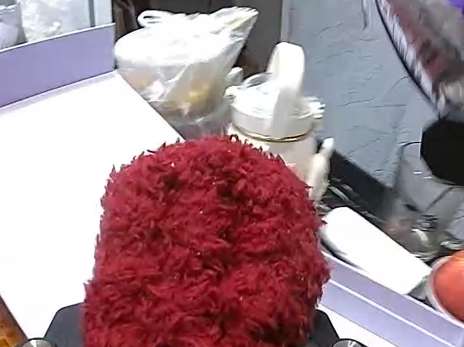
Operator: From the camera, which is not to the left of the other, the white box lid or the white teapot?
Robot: the white teapot
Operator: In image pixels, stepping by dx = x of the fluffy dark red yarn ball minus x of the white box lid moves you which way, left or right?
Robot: right
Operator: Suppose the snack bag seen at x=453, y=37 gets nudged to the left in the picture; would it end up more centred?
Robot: yes
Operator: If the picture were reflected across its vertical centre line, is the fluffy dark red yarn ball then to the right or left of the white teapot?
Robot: right
